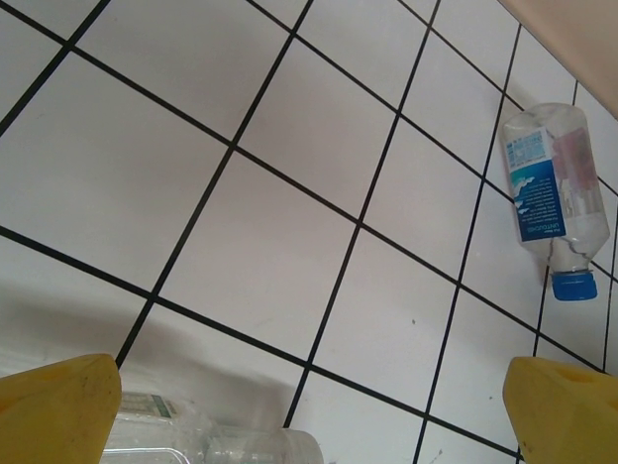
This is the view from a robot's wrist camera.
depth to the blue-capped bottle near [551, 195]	12.3 inches.
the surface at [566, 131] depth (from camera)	12.5 inches.
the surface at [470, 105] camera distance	13.8 inches.
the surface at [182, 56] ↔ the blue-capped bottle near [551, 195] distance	11.5 inches.
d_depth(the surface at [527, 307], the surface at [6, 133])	5.9 inches.
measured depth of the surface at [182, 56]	9.2 inches.
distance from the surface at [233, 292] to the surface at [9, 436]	6.4 inches.
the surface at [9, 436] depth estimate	2.4 inches.
